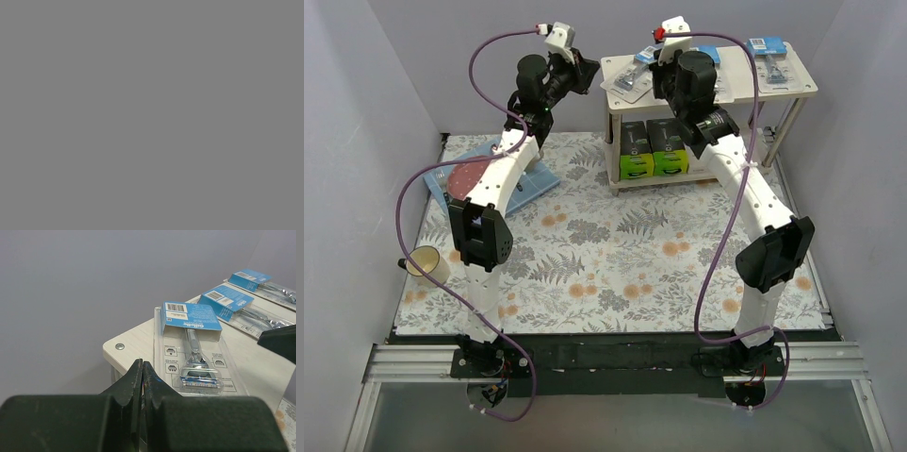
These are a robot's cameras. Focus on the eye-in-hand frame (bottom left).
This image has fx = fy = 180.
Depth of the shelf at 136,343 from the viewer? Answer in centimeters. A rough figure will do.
24 cm

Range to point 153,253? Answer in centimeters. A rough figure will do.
35 cm

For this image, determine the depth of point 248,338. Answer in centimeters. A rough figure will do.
28 cm

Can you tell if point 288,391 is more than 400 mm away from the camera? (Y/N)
Y

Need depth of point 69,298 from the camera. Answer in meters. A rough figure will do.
0.30 m

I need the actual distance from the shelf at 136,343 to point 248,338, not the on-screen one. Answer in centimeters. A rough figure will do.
18 cm

